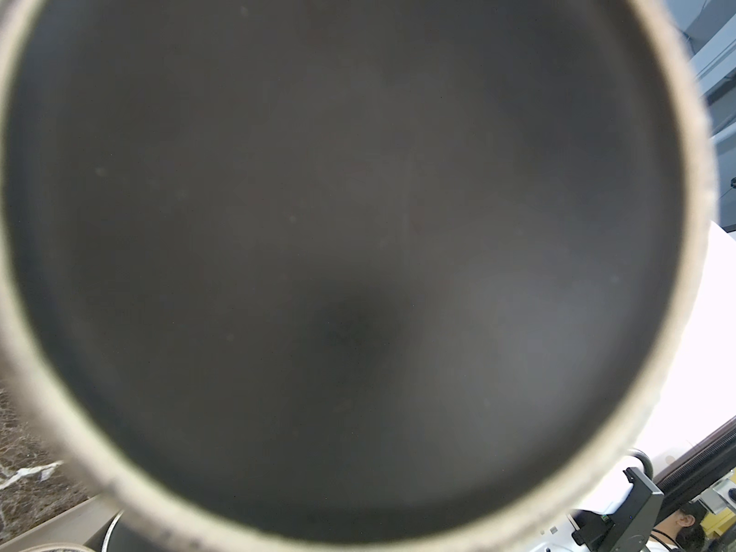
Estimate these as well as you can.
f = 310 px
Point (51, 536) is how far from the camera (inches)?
11.7 in, roughly.
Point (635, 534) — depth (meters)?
Close to 0.320 m.
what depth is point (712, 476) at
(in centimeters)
Roughly 54.7 cm from the viewpoint.
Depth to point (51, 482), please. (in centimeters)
I'd estimate 32.6 cm.
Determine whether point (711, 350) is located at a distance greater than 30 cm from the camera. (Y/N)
Y
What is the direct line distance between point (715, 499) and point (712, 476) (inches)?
About 1.5 in, straight-line.
